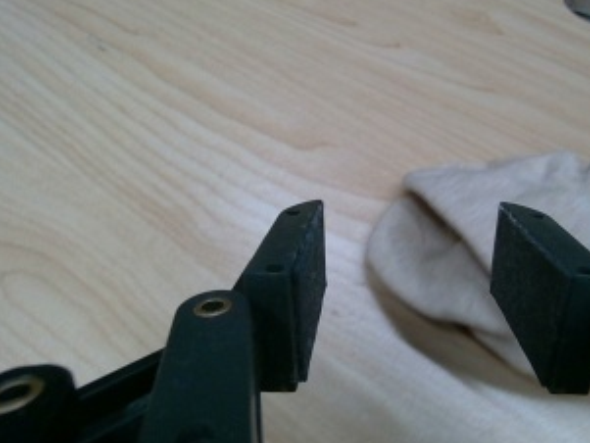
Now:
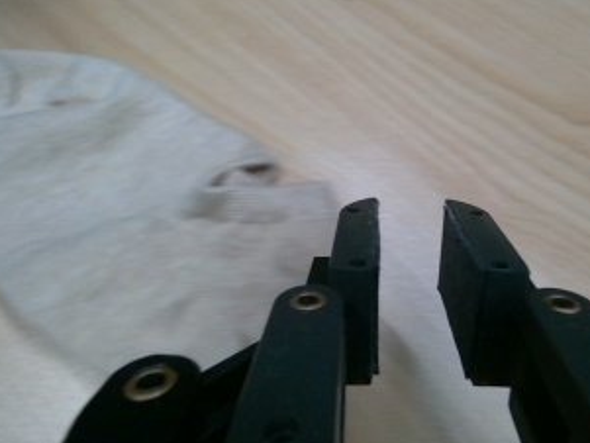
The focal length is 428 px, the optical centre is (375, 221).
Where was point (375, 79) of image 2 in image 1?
[112, 126]
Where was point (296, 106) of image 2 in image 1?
[24, 159]
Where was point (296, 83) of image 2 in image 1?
[29, 136]
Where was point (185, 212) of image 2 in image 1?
out of view
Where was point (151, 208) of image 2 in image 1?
out of view
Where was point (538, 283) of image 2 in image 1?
hidden
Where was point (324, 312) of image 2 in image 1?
on the gripper
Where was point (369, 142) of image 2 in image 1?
[92, 186]
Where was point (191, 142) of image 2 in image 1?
out of view
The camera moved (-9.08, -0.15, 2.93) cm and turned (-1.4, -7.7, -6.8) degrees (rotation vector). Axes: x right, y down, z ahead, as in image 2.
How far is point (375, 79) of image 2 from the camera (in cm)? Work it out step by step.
In image 1: (112, 126)
Lens distortion: small
Without the rotation = (112, 126) rotated by (1.4, 7.7, 6.8) degrees = (197, 96)
Parallax in x = 197 − 375 = -178 px
Pixels from centre = 197 − 375 = -178 px
Depth = (focal length × move right − pixels from centre × move ahead) ÷ parallax = (428 × (-9.08) − (-178) × 2.93) ÷ (-178) = (-3886.24 − (-521.54)) ÷ (-178) = -3364.7 ÷ (-178) = 18.9 cm
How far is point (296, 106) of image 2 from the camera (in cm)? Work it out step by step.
In image 1: (24, 159)
Lens distortion: small
Without the rotation = (24, 159) rotated by (1.4, 7.7, 6.8) degrees = (119, 120)
Parallax in x = 119 − 296 = -177 px
Pixels from centre = 119 − 375 = -256 px
Depth = (focal length × move right − pixels from centre × move ahead) ÷ parallax = (428 × (-9.08) − (-256) × 2.93) ÷ (-177) = (-3886.24 − (-750.08)) ÷ (-177) = -3136.16 ÷ (-177) = 17.7 cm
